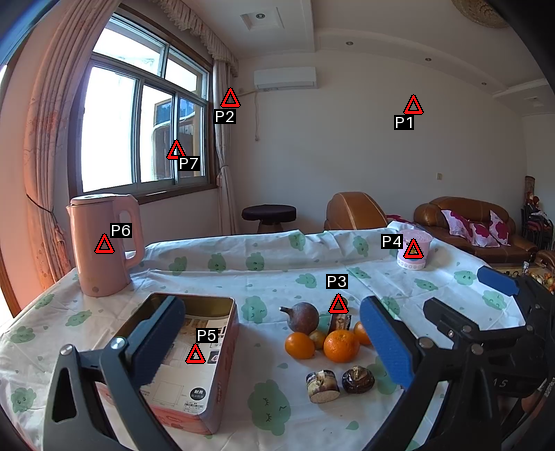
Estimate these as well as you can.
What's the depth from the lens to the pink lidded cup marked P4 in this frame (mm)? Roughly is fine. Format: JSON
{"value_mm": 437}
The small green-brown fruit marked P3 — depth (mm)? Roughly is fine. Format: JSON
{"value_mm": 332}
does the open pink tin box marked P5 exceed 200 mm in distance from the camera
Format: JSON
{"value": true}
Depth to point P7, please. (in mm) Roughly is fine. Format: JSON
{"value_mm": 1685}
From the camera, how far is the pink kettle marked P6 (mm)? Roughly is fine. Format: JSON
{"value_mm": 347}
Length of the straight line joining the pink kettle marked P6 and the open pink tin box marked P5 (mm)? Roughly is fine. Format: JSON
{"value_mm": 309}
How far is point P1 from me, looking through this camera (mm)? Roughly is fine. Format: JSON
{"value_mm": 1911}
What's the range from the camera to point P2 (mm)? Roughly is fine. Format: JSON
{"value_mm": 2214}
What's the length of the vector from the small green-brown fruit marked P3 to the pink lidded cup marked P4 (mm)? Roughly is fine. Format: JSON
{"value_mm": 273}
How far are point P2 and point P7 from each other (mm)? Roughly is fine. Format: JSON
{"value_mm": 1143}
